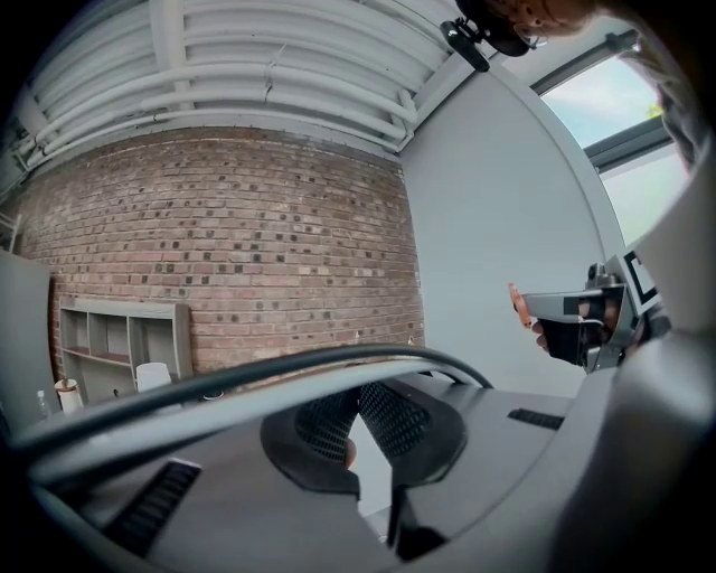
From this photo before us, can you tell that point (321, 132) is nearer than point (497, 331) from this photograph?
No

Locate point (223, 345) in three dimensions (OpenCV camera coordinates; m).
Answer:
(-0.621, 0.284, 0.633)

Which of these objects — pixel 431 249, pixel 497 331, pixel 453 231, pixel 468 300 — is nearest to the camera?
pixel 497 331

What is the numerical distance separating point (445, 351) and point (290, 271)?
1.087 meters

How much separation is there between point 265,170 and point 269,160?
0.093m

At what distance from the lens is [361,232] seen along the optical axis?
3.466 feet

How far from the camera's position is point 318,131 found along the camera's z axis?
1058 mm

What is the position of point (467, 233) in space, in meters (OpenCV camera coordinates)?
(0.687, -0.318, 0.935)

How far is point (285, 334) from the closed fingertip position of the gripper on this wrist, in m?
0.775

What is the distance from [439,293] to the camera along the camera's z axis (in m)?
1.094

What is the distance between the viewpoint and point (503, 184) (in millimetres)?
712

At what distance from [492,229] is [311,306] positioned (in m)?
1.101

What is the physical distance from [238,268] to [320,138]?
1.142 meters

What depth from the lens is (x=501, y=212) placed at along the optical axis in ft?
2.451

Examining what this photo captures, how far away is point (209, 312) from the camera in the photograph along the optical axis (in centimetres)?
62.9

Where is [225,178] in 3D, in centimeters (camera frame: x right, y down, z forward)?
(-75.8, -60.3, 72.7)

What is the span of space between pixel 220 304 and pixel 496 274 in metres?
1.421

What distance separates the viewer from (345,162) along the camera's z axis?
110.5 cm

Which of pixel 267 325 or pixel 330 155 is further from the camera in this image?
pixel 330 155

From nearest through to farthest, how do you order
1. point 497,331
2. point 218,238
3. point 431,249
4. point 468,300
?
point 218,238, point 497,331, point 468,300, point 431,249

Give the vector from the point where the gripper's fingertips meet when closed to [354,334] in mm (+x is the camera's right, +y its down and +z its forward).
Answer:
(-30, 229, 814)

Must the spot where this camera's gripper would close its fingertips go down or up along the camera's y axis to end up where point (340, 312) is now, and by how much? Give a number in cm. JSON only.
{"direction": "down", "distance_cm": 10.5}

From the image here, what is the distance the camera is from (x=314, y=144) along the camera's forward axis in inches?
40.26

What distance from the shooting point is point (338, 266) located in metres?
0.948

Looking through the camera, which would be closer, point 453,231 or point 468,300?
point 468,300

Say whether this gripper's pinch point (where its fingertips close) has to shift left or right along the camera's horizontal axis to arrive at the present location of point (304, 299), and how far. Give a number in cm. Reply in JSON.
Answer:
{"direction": "left", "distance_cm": 27.9}

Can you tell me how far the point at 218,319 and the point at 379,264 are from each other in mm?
939
